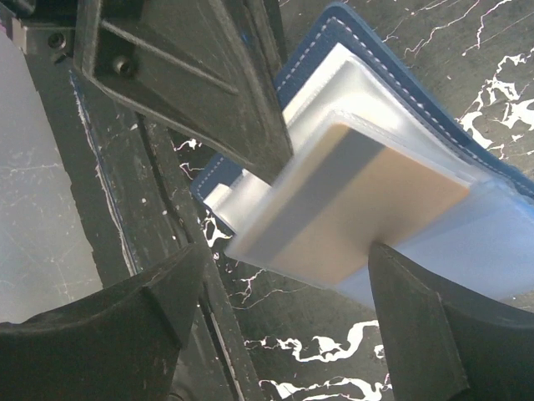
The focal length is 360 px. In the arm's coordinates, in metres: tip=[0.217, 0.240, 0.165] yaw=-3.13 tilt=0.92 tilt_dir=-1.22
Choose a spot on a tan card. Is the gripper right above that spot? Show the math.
Tan card: at (361, 196)
Spot straight below the gripper: (271, 247)
Error right in the image ≈ 0.039 m
Error up in the image ≈ 0.021 m
Image right, in the arm's axes = (cos(yaw), sin(yaw)) = (cos(-3.13), sin(-3.13)) = (-1.000, -0.012)
Image up, in the arm's axes = (-sin(yaw), cos(yaw)) = (0.012, -1.000)
Move = error right * image right + error up * image up = 0.039 * (-1.000, -0.012) + 0.021 * (0.012, -1.000) = (-0.039, -0.021) m
New position = tip + move = (0.217, 0.240) + (-0.039, -0.021) = (0.178, 0.219) m
Length of the move = sqrt((-0.039)^2 + (-0.021)^2) = 0.044 m
Lined up (within 0.02 m)? 0.044 >= 0.02, so no
